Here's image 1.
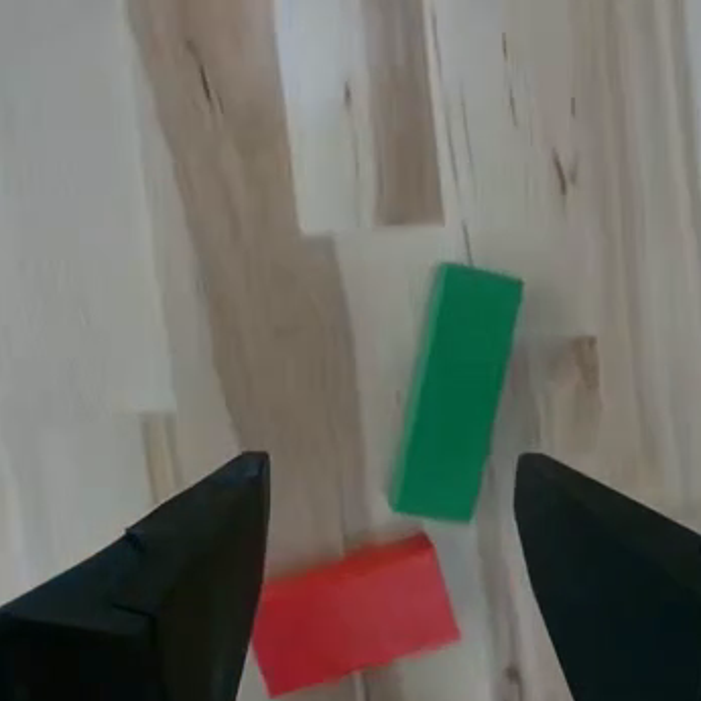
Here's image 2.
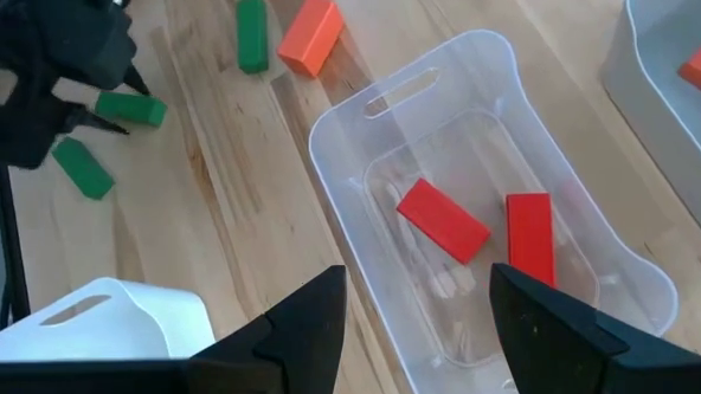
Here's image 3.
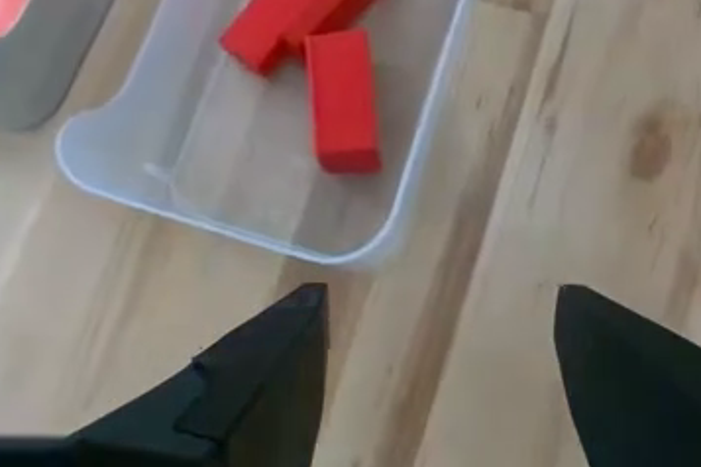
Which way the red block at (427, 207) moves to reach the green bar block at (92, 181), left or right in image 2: left.
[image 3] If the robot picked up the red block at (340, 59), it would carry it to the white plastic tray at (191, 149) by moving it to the left in the frame.
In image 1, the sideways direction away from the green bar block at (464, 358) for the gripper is left.
